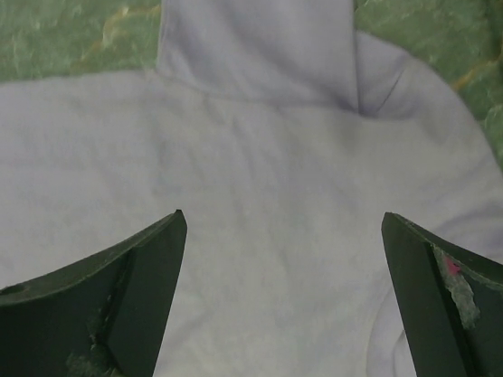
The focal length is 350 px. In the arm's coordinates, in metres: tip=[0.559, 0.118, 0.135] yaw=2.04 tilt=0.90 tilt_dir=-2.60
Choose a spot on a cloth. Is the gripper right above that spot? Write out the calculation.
Cloth: pixel (280, 125)
Where the gripper would land: (297, 205)
Gap right in the picture: about -0.013 m
Gap up in the picture: about 0.059 m
Picture right, in the arm's axes = (cos(yaw), sin(yaw)) = (cos(2.04), sin(2.04)) = (-0.452, 0.892)
Picture up, in the arm's axes = (-sin(yaw), cos(yaw)) = (-0.892, -0.452)
Move = gap right * picture right + gap up * picture up = -0.013 * (-0.452, 0.892) + 0.059 * (-0.892, -0.452) = (-0.047, -0.038) m
Goal = tip + move = (0.559, 0.118) + (-0.047, -0.038) = (0.512, 0.080) m
Distance to move = sqrt((-0.047)^2 + (-0.038)^2) = 0.060 m
Lined up (within 0.02 m)? 0.060 >= 0.02, so no
